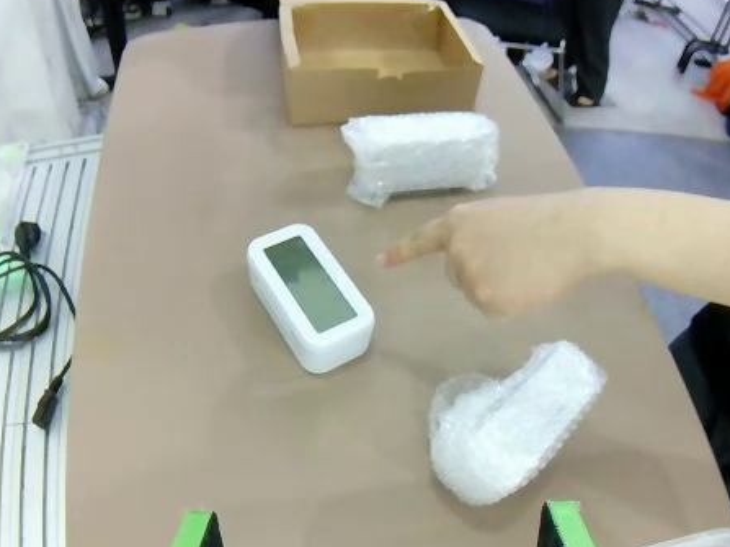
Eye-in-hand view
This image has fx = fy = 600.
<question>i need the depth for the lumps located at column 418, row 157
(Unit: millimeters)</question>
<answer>611 mm</answer>
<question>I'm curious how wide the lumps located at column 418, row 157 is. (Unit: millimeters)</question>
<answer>86 mm</answer>
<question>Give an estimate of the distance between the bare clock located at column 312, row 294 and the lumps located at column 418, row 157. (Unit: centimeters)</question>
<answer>20.9 cm</answer>
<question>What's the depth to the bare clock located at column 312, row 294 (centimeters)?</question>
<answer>51.8 cm</answer>
